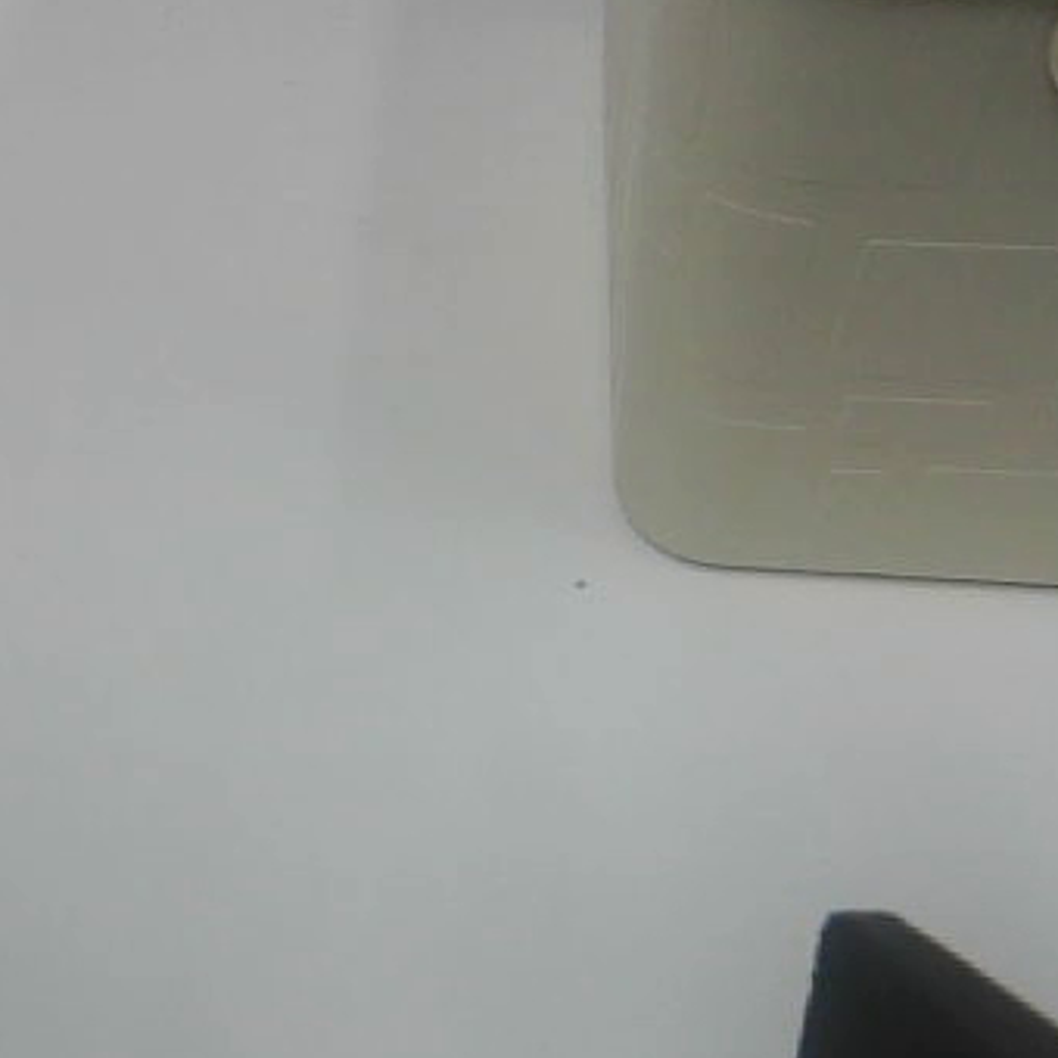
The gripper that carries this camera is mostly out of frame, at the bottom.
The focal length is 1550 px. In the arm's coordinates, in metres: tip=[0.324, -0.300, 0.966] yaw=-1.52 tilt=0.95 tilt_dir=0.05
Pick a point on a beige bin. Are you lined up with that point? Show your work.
Beige bin: pixel (972, 275)
Going straight down, the gripper lands: below the image
Error right in the image ≈ 0.153 m
Error up in the image ≈ 0.225 m
Image right, in the arm's axes = (cos(yaw), sin(yaw)) = (cos(-1.52), sin(-1.52)) = (0.051, -0.999)
Image up, in the arm's axes = (-sin(yaw), cos(yaw)) = (0.999, 0.051)
Move = error right × image right + error up × image up = 0.153 × (0.051, -0.999) + 0.225 × (0.999, 0.051) = (0.233, -0.141) m
Goal = tip + move = (0.324, -0.300) + (0.233, -0.141) = (0.557, -0.441) m
Length of the move = √(0.233² + (-0.141)²) = 0.272 m
Lined up (within 0.02 m)? 0.272 ≥ 0.02, so no
